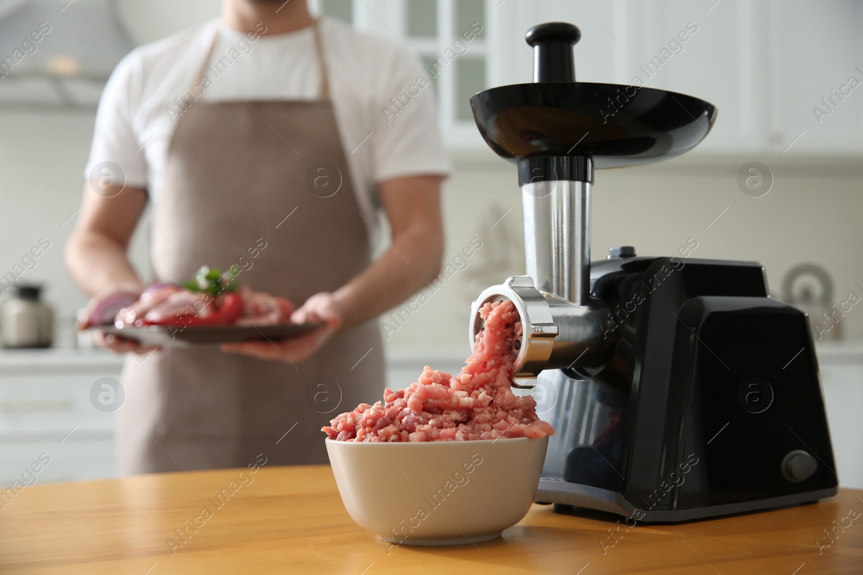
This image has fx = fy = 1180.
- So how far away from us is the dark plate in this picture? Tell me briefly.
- 1.352 metres or so.
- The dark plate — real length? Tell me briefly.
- 0.261 metres end to end.
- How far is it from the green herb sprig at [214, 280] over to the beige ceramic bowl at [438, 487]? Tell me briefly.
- Around 0.766 metres, point to point.
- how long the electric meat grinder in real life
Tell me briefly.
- around 0.402 metres
